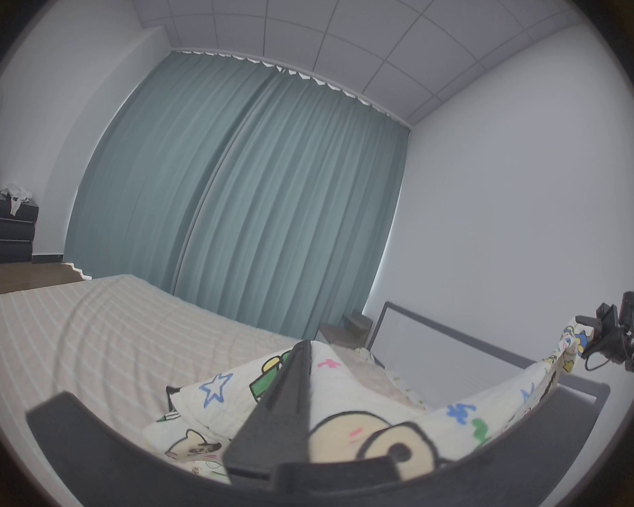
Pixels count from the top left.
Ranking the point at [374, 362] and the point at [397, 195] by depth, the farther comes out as the point at [397, 195].
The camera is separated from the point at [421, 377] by 78 cm.
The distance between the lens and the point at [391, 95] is 148 cm.
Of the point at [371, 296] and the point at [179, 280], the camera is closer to the point at [179, 280].
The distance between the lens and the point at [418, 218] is 137 cm.
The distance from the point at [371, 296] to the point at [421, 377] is 91 cm.
